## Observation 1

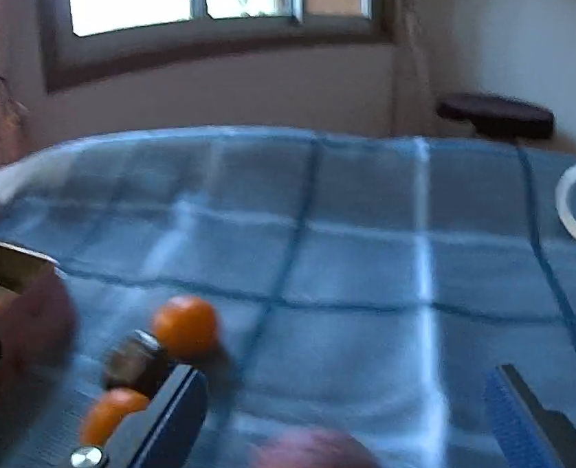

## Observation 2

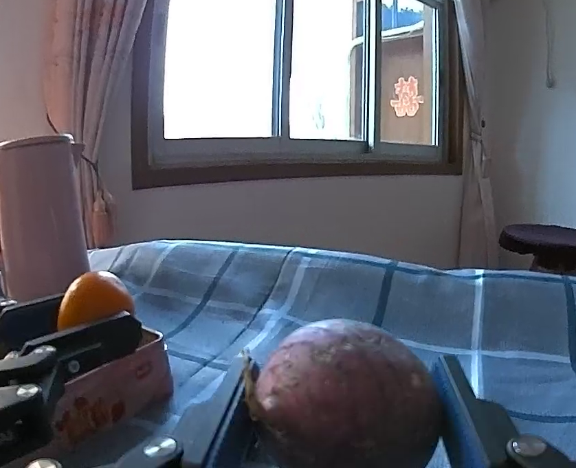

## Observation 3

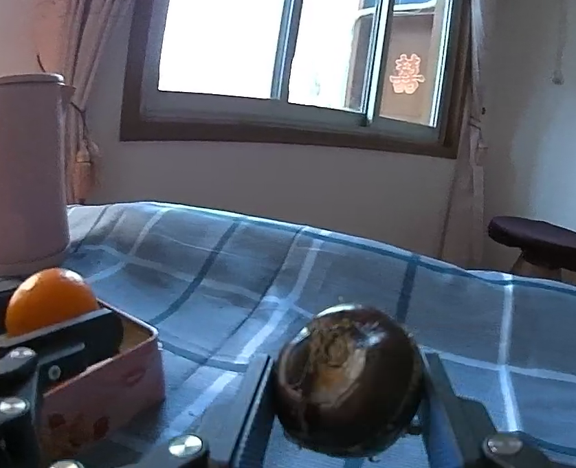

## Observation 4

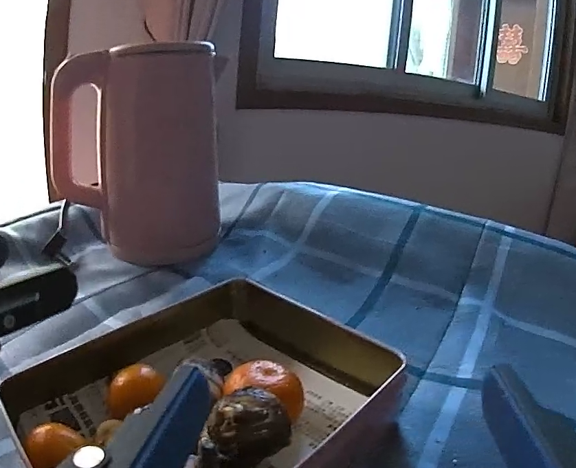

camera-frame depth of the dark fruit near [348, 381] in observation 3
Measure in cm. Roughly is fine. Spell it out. ten centimetres
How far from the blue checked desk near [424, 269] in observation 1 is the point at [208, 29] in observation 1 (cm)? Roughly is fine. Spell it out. one hundred forty-five centimetres
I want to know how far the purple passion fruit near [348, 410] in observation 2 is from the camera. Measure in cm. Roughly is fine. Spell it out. eight centimetres
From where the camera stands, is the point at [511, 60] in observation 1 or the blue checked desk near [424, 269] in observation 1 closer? the blue checked desk near [424, 269] in observation 1
